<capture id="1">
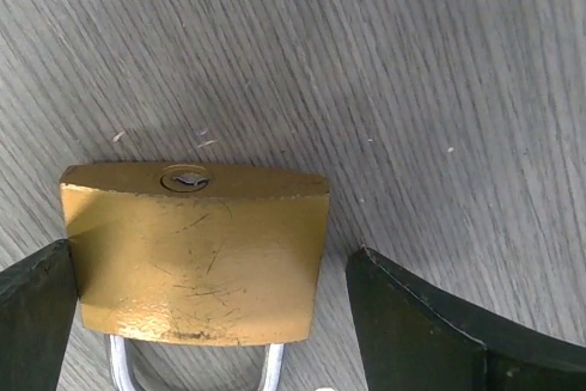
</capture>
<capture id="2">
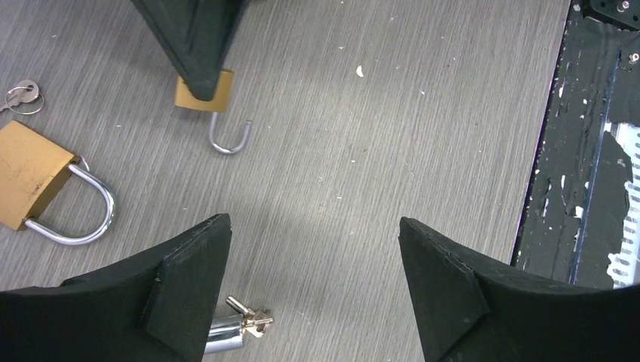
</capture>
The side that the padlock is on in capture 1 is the left.
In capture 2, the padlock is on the left.
